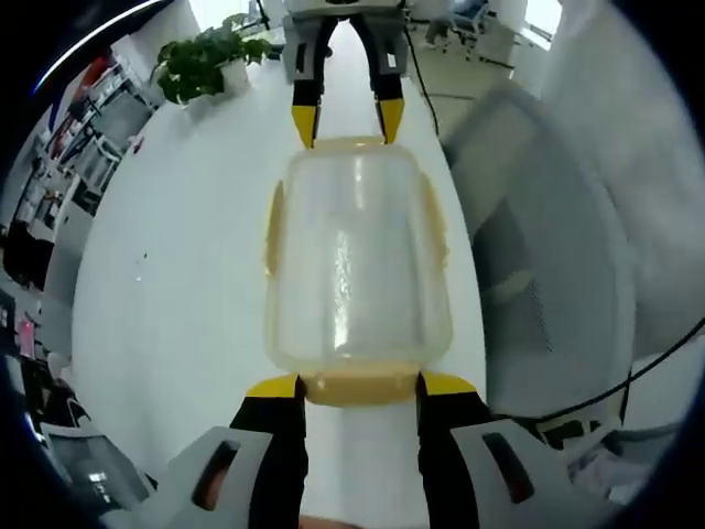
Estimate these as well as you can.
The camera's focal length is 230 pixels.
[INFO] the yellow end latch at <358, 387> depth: 11.8 cm.
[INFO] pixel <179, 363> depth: 26.7 cm.
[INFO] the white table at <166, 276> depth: 31.8 cm.
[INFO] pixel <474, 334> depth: 25.7 cm.
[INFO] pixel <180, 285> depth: 30.9 cm.
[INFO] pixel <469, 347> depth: 25.2 cm.
